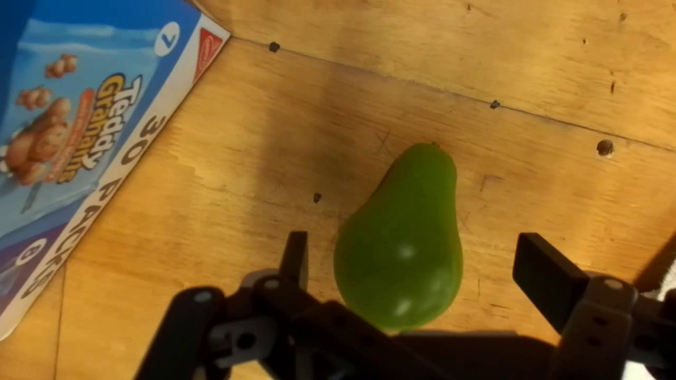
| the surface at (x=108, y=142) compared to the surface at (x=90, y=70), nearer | The surface at (x=90, y=70) |
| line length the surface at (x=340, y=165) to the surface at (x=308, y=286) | 3.1 in |
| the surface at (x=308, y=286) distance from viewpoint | 9.4 in |
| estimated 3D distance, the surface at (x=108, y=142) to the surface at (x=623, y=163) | 10.6 in |
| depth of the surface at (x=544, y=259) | 5.4 in |
